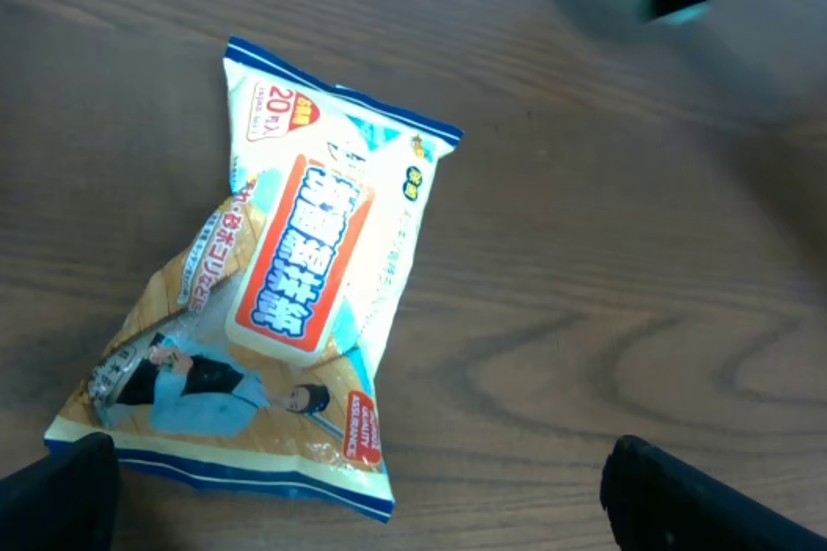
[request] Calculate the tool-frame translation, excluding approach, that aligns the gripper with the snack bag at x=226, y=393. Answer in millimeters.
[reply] left by 52 millimeters, then down by 57 millimeters
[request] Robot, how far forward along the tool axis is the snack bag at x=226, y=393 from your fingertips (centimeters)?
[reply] 9.3 centimeters
